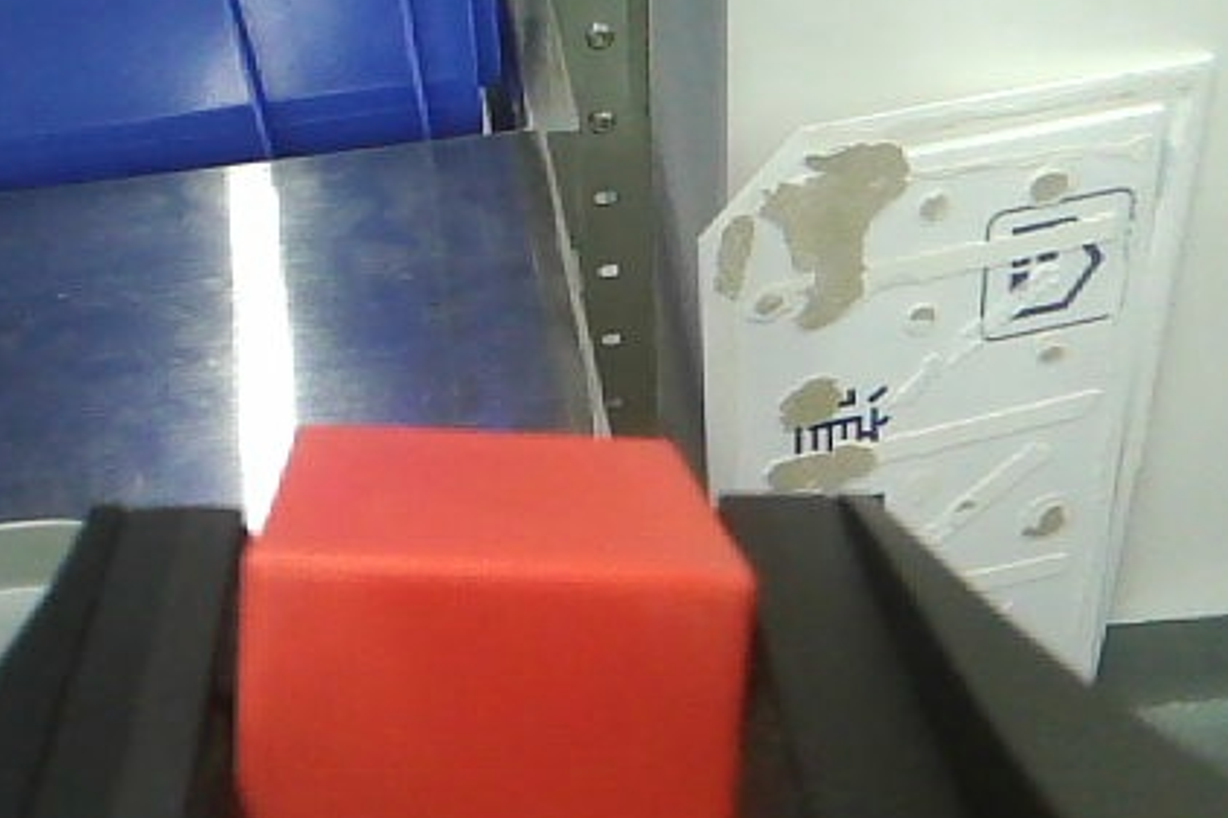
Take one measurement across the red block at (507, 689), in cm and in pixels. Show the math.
Real size ~ 3.4 cm
Edge pixels: (237, 689), (746, 689)
Apparent size = 746 - 237 = 509 px
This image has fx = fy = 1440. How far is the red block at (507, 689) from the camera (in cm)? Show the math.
Depth = focal length * real size / apparent size = 1440 * 3.4 / 509 = 9.6 cm
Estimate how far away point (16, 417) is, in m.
0.456
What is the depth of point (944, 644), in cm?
9.1
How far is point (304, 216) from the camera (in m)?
0.528
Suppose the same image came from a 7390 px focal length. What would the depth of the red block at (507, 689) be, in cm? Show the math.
Depth = focal length * real size / apparent size = 7390 * 3.4 / 509 = 49.4 cm
